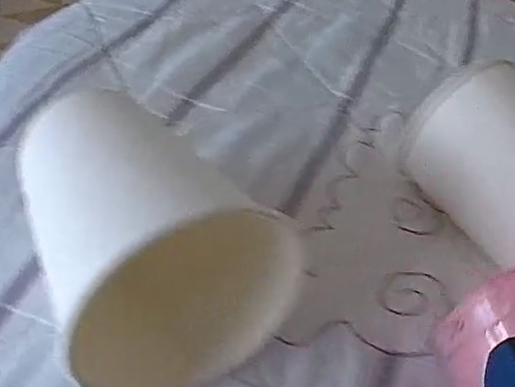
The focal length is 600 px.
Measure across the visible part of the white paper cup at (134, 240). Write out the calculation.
Actual span: about 6.0 cm
Endpoints: (39, 266), (263, 207)
Span in pixels = sqrt((263 - 39)^2 + (266 - 207)^2) = 232 px
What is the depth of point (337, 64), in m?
0.335
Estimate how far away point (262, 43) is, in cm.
33.7
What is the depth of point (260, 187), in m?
0.247
